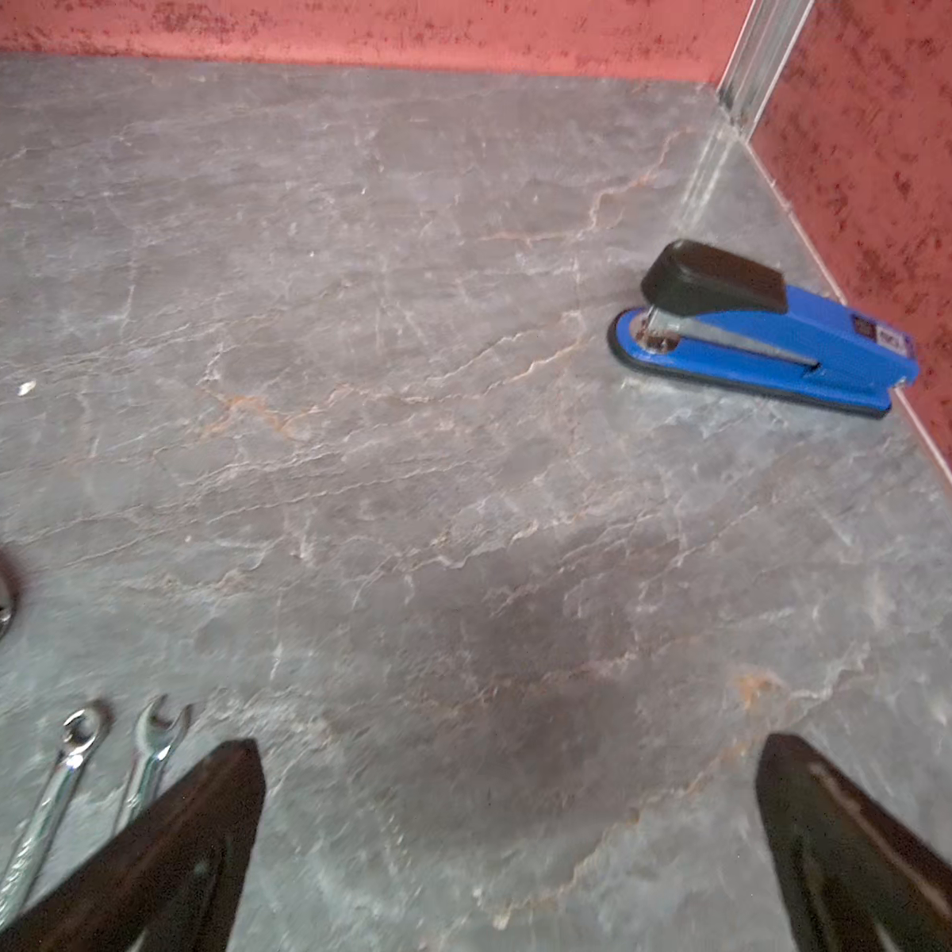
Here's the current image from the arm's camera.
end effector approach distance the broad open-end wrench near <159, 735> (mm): 67
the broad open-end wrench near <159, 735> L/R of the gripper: left
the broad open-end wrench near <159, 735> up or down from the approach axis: down
